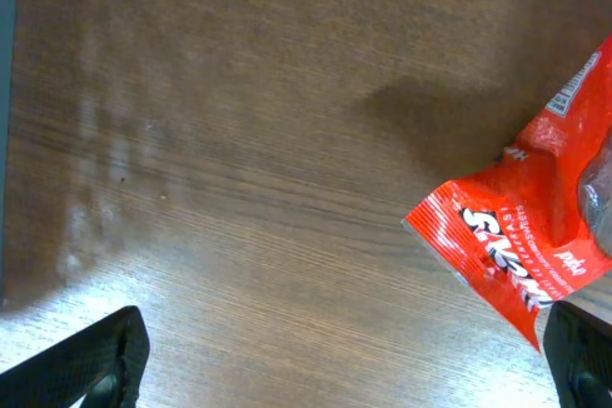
**Question:** State the distance between the gripper fingertips and the red snack packet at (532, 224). [cm] Return JSON.
**Answer:** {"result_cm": 12.0}

